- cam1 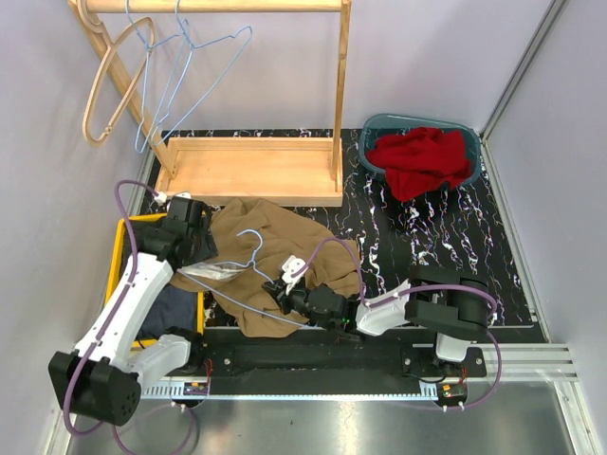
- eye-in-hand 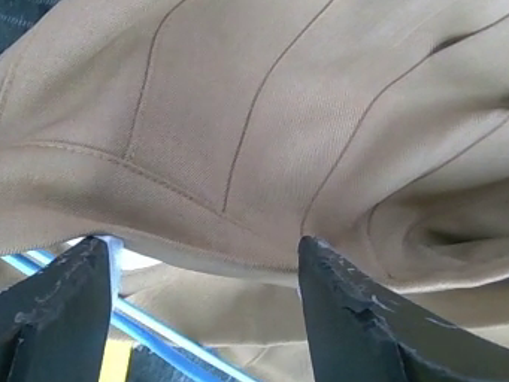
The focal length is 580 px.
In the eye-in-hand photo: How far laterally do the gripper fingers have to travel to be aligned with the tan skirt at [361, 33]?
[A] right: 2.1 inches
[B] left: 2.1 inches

[A] right: 2.1 inches

